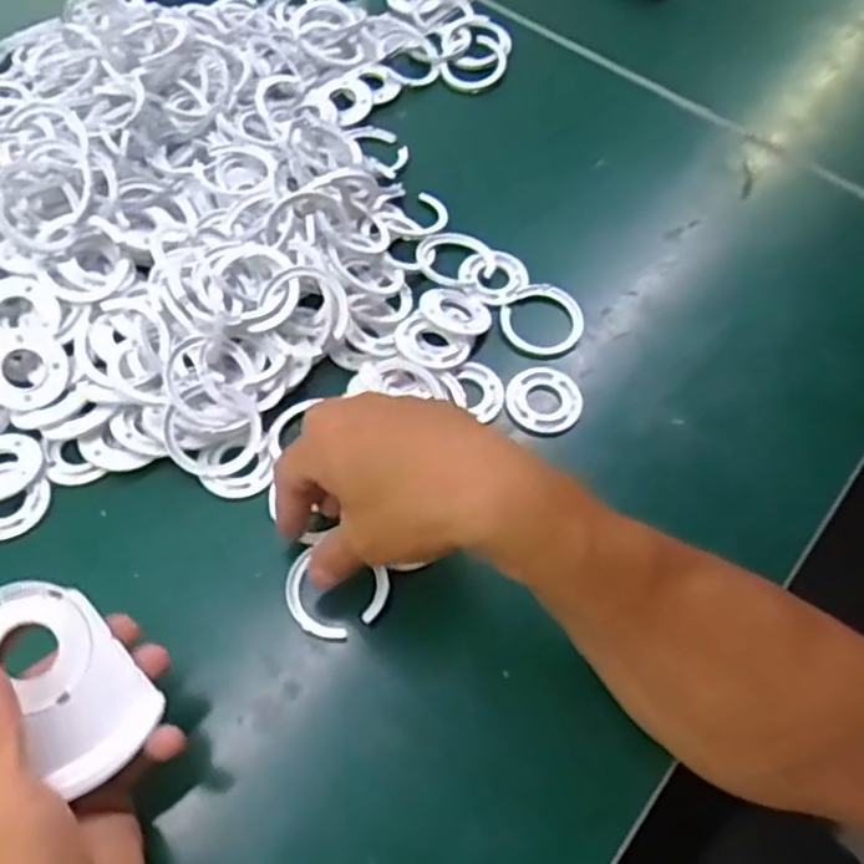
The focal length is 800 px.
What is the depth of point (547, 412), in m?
0.469
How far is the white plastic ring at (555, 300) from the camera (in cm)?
49.9
